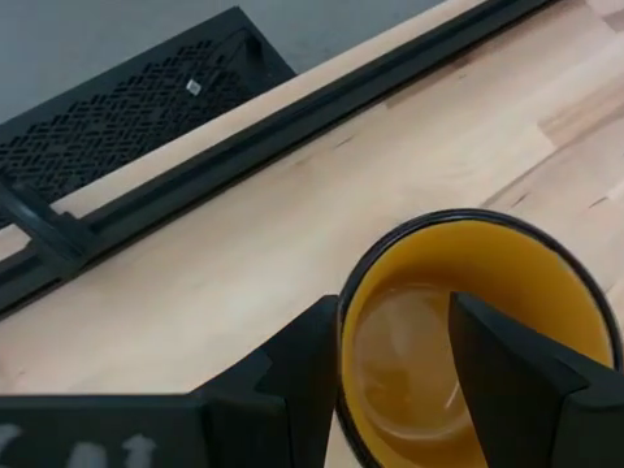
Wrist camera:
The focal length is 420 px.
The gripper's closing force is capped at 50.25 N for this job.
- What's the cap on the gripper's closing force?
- The closing force is capped at 50.25 N.
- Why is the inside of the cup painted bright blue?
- It isn't blue; it's yellow-orange.
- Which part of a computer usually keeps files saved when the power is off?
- The storage drive, such as an SSD
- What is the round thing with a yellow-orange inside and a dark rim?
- A cup or mug
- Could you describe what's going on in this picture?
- A dark gripper reaches in from the bottom of the view, with one finger over the inside of a cup and the other by its outer edge. The surface beneath is pale wood, with a long black rail running diagonally along its edge. Beyond the rail there is a grey area and a black panel with a patterned, perforated-looking surface.
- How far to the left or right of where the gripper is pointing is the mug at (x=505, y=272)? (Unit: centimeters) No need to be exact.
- 6 centimetres right to line up with the mug at (x=505, y=272).
